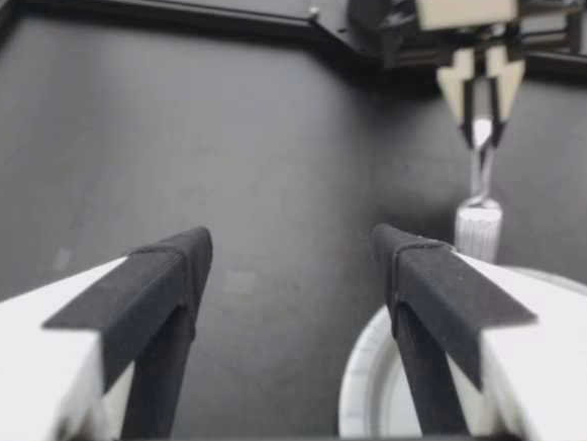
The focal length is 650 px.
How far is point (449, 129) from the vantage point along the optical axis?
535 millimetres

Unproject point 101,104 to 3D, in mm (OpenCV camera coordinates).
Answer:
(-158, -96, 534)

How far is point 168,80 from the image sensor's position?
55.6 cm

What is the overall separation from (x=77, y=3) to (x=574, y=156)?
1.542 feet

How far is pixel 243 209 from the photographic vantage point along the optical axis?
18.62 inches

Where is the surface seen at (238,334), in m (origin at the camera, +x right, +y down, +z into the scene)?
(-0.035, 0.073, 0.414)

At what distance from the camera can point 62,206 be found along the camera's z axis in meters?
0.466

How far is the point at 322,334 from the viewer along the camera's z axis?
0.415m

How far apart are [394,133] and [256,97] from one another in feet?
0.396

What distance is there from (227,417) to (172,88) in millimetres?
291

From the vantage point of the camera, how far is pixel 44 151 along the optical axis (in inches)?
19.72

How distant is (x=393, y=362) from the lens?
393 millimetres

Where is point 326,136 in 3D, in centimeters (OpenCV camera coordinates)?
(2.7, -6.9, 52.3)

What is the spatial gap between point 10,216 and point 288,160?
0.207 metres

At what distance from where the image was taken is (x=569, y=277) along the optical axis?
448 millimetres

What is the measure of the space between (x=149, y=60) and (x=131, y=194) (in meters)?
0.159

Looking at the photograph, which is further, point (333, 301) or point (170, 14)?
point (170, 14)

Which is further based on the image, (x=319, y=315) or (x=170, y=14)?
(x=170, y=14)

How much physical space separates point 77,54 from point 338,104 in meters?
0.238

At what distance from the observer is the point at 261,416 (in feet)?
1.260
